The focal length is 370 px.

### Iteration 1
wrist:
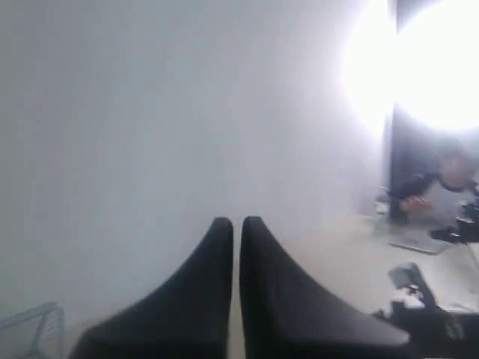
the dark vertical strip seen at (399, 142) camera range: 75.9 inches

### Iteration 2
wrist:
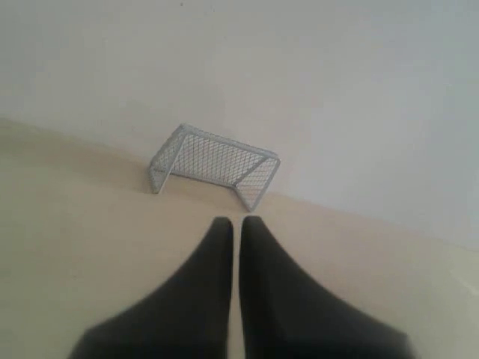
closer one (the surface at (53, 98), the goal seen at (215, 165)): the surface at (53, 98)
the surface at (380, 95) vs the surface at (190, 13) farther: the surface at (380, 95)
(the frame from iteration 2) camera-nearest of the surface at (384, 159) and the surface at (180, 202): the surface at (180, 202)
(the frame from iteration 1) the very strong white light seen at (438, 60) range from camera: 70.9 inches
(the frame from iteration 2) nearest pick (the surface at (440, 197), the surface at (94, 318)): the surface at (94, 318)
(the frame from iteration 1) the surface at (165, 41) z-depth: 33.8 inches
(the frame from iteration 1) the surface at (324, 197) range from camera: 61.7 inches
